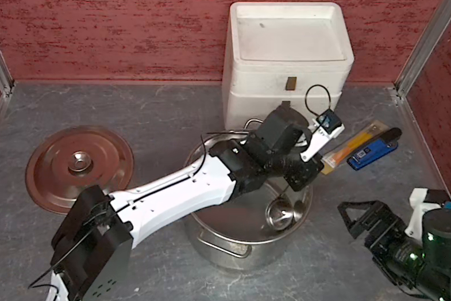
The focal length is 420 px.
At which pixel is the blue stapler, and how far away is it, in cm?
(388, 141), 106.2 cm
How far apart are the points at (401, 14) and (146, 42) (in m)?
0.680
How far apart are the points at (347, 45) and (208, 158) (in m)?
0.548
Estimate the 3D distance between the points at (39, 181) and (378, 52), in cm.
99.1
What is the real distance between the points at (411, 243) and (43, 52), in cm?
101.3
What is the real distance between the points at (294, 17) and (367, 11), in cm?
20.2
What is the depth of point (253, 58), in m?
0.950
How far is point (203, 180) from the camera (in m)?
0.579
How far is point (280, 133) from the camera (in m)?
0.620
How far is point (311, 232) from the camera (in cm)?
94.1
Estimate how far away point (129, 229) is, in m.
0.497
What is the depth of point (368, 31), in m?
1.132
